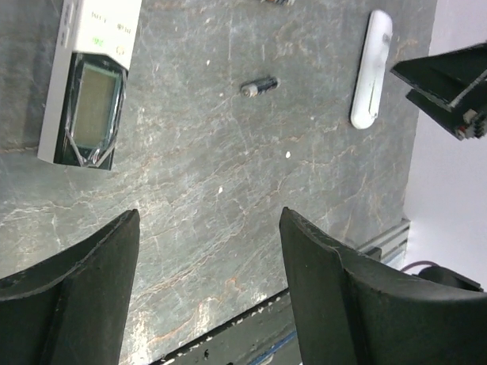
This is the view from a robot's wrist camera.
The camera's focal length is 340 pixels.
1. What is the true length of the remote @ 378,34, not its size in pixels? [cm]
14.3
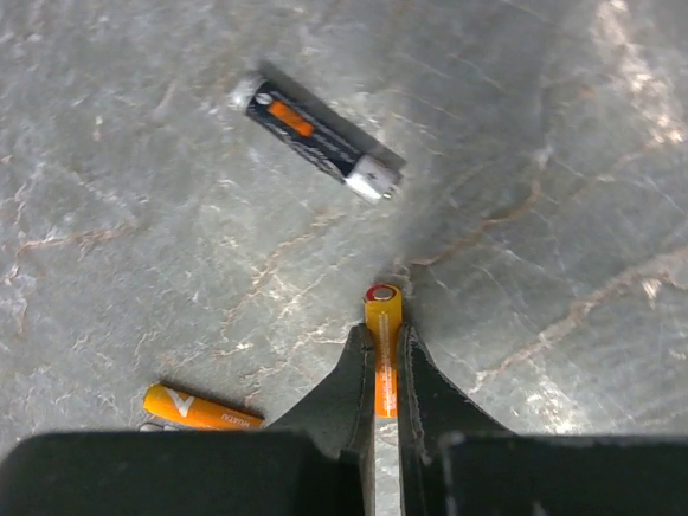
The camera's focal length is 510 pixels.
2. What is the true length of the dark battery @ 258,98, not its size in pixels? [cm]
4.3
